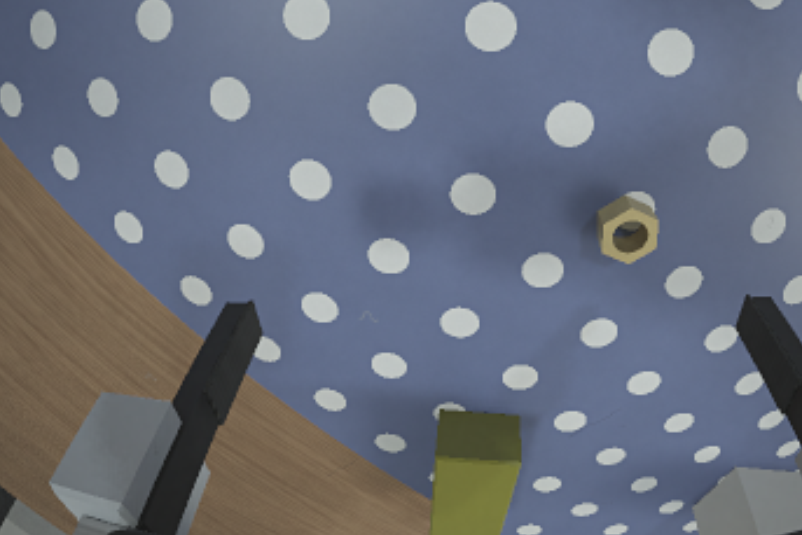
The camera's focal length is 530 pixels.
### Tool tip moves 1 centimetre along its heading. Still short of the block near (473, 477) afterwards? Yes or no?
yes

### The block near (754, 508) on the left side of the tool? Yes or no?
no

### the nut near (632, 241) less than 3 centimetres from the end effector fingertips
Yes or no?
no

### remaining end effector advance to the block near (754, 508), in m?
approximately 0.023 metres

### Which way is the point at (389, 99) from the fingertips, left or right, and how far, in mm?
left by 28 millimetres

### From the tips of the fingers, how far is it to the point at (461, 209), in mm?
approximately 52 millimetres

